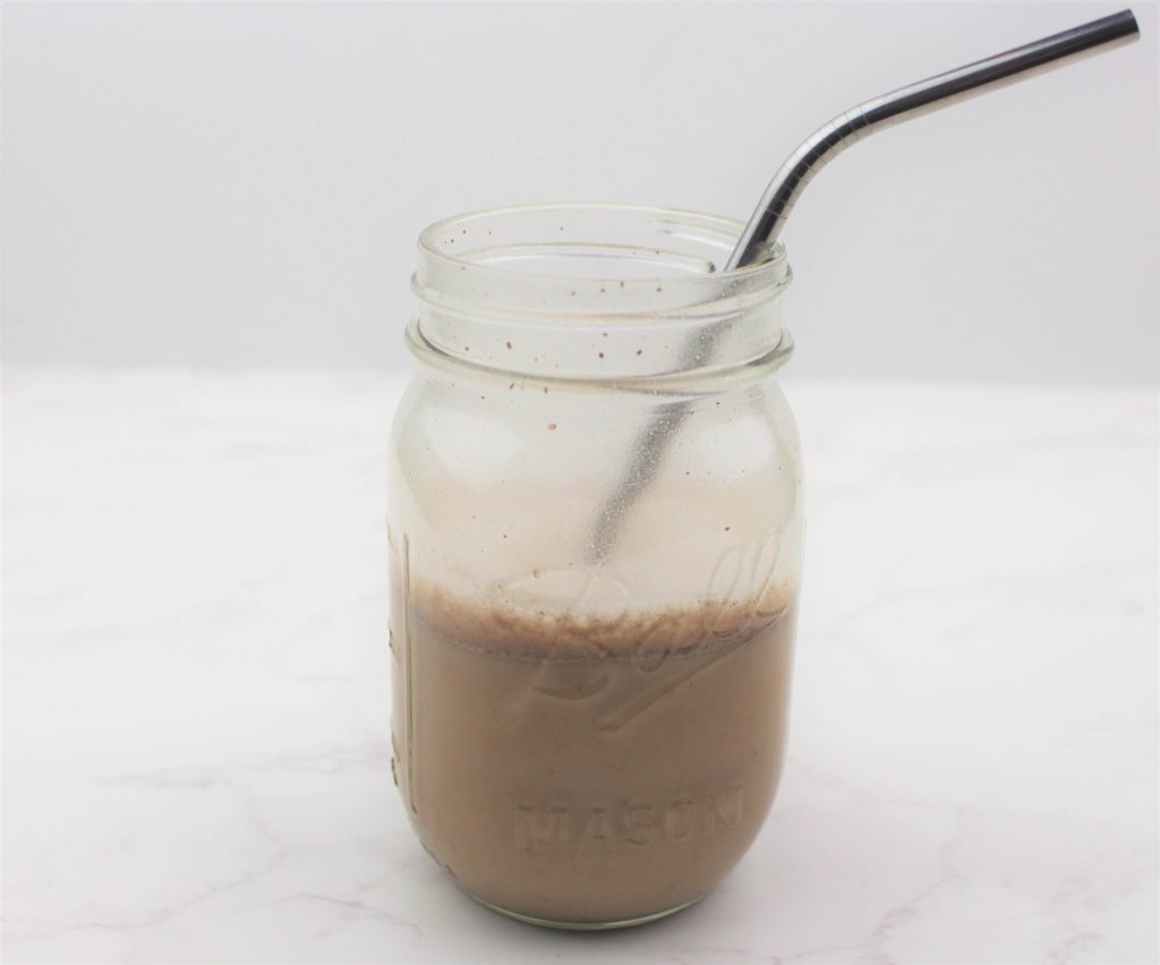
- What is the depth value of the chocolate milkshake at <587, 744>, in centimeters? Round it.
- It's about 45 centimeters away.
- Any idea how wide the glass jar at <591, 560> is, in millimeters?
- Around 77 millimeters across.
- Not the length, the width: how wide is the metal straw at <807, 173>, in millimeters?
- Approximately 6 millimeters.
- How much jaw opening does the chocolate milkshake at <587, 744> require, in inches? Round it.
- My estimate is 3 inches.
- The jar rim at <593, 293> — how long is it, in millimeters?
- close to 68 millimeters
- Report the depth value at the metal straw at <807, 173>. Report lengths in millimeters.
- It's roughly 446 millimeters from the lens.
